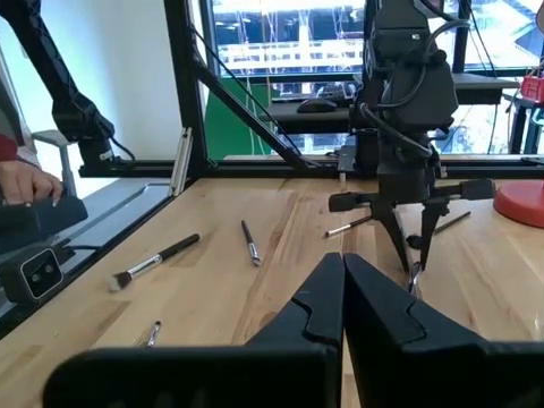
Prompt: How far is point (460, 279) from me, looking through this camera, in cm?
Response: 39.3

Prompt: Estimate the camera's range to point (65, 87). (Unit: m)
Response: 0.747

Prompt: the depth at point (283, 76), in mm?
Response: 3546

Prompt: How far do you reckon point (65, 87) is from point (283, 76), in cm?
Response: 301.8

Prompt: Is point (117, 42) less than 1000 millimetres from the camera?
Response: no

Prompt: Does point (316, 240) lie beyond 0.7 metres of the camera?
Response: no

